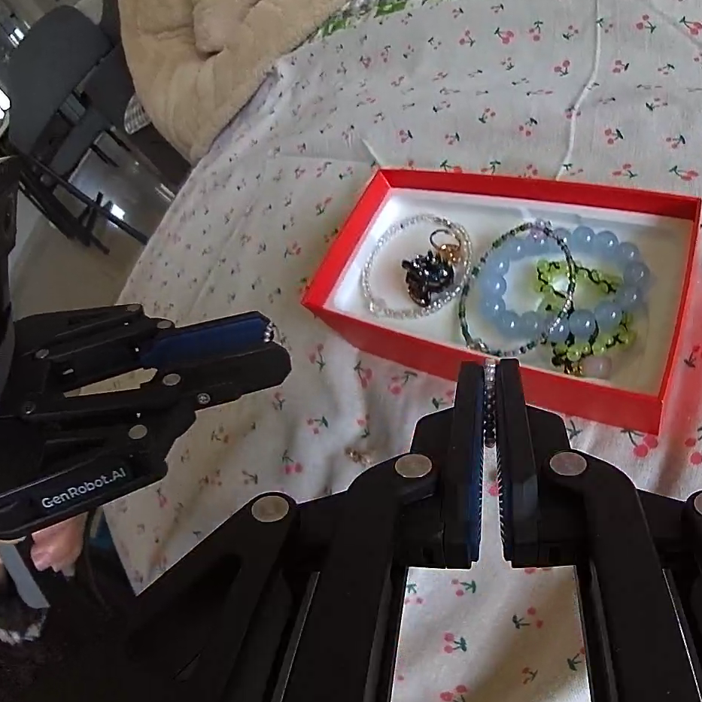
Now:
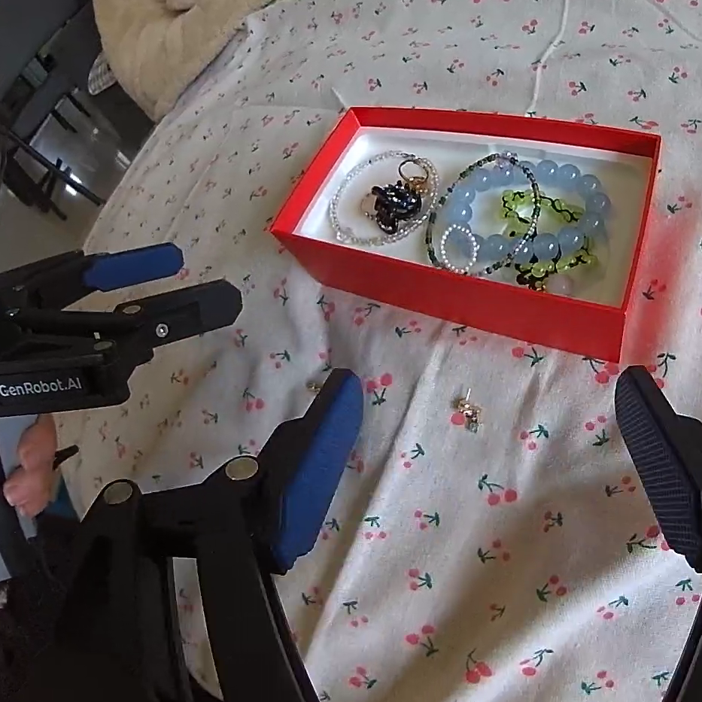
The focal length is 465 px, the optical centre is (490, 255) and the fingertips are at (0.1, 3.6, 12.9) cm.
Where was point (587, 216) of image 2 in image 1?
[625, 288]
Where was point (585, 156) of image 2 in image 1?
[622, 221]
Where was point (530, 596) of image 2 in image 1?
[561, 663]
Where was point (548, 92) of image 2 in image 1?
[584, 141]
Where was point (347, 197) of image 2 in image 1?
[379, 265]
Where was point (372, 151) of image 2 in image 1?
[404, 215]
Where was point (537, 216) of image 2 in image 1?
[573, 291]
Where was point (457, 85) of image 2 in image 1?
[489, 136]
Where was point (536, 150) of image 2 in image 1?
[570, 214]
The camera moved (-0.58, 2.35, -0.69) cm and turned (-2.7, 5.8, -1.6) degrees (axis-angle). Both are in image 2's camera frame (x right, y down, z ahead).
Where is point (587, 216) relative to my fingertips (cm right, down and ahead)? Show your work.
Same point in image 1: (625, 288)
Lens distortion: small
With the camera's turn undone = (625, 288) rotated by (2.7, -5.8, 1.6) degrees = (574, 269)
Disparity in y = 269 - 216 = 53 px
Pixels from centre = 269 - 255 = 14 px
Depth = (focal length * move down - pixels from centre * move ahead) / disparity = (465 * 2.35 - 14 * (-0.69)) / 53 = (1092.75 - (-9.66)) / 53 = 1102.41 / 53 = 20.8 cm
Right of the camera = (x - centre x) * depth / focal length = (587 - 490) * 20.8 / 465 = 4.3 cm
Down from the camera = (y - centre y) * depth / focal length = (216 - 255) * 20.8 / 465 = -1.7 cm
Offset = (right, down, depth) - fingertips = (4.3, -1.7, 20.8) - (0.1, 3.6, 12.9) = (4.2, -5.3, 7.9) cm
Would the fingertips close on that exact spot? no
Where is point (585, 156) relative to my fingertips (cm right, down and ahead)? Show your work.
Same point in image 1: (622, 221)
Lens distortion: small
With the camera's turn undone = (622, 221) rotated by (2.7, -5.8, 1.6) degrees = (574, 203)
Disparity in y = 203 - 156 = 47 px
Pixels from centre = 203 - 255 = -52 px
Depth = (focal length * move down - pixels from centre * move ahead) / disparity = (465 * 2.35 - (-52) * (-0.69)) / 47 = (1092.75 - 35.88) / 47 = 1056.87 / 47 = 22.5 cm
Right of the camera ~ 4.7 cm
Down from the camera ~ -4.9 cm
Offset = (right, down, depth) - fingertips = (4.7, -4.9, 22.5) - (0.1, 3.6, 12.9) = (4.6, -8.5, 9.6) cm
Would the fingertips close on that exact spot? no
